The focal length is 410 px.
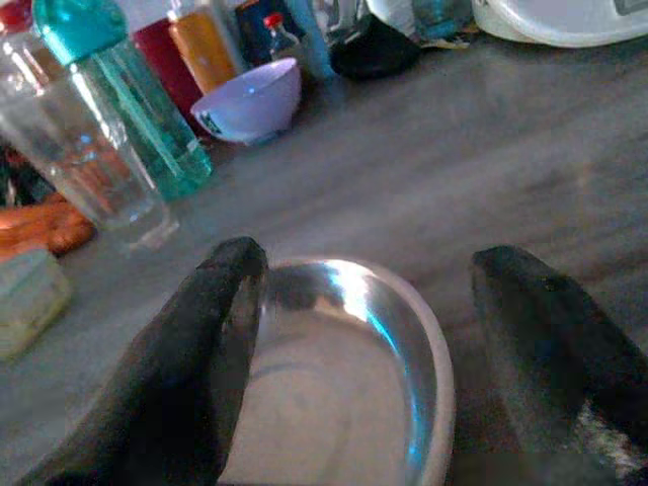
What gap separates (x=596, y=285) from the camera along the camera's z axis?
16.2cm

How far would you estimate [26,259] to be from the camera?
1.077 feet

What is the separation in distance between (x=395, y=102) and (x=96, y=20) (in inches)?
10.84

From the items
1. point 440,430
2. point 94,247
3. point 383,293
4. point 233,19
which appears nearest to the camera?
point 440,430

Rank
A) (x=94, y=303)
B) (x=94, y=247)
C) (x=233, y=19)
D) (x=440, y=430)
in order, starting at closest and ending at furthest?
1. (x=440, y=430)
2. (x=94, y=303)
3. (x=94, y=247)
4. (x=233, y=19)

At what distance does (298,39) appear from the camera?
0.538m

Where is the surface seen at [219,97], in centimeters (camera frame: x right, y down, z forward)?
(-13.3, -17.5, 51.8)

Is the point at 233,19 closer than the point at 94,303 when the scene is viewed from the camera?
No

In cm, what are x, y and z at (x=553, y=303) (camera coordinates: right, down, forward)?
(3.9, 1.1, 7.1)

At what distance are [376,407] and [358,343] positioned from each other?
32 mm

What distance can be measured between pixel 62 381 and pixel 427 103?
34.6 cm

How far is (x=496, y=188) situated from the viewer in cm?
23.3

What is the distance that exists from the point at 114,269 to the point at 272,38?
1.139 feet

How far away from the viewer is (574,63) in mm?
319

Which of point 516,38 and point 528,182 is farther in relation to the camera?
point 516,38

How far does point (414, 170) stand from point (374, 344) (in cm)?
14.6

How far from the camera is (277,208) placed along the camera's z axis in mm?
321

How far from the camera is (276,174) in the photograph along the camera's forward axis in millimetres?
373

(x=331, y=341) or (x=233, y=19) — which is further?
(x=233, y=19)

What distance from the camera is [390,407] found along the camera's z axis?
15.3 cm

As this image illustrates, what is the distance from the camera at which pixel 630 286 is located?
0.156 m

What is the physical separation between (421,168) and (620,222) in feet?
0.414

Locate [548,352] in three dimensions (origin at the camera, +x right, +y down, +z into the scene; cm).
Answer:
(3.6, 1.9, 6.7)
